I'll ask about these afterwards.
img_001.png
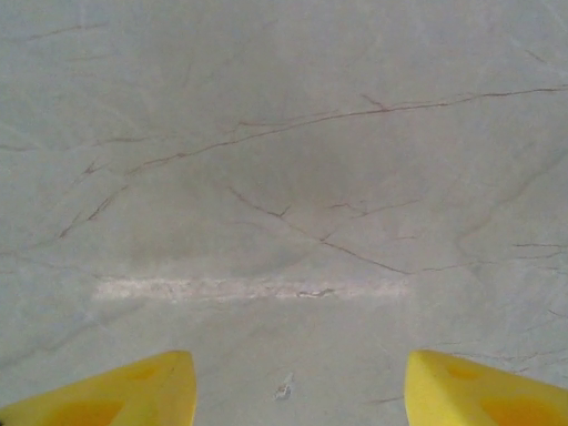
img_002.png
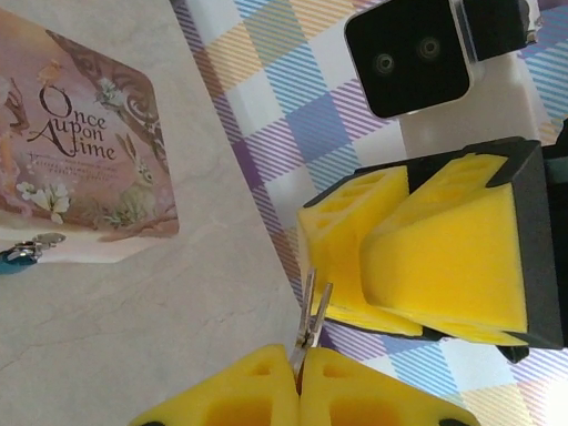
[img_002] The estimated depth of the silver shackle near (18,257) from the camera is 12.5 inches.
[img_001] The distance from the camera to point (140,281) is 4.7 inches.
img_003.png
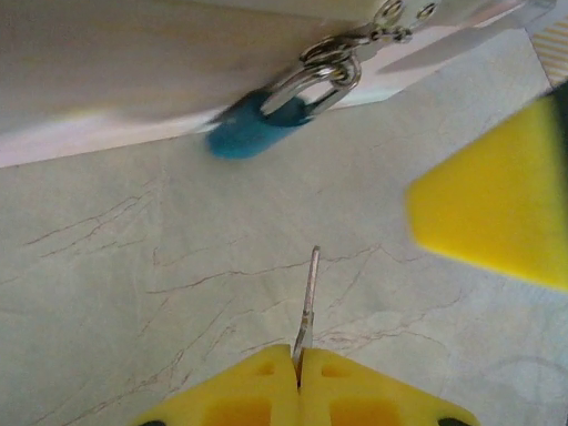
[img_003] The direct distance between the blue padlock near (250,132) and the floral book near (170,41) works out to 2.2 inches.
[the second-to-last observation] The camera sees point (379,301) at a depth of 3.6 inches.
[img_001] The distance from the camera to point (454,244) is 5.2 inches.
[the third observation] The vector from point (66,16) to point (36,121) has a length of 1.4 inches.
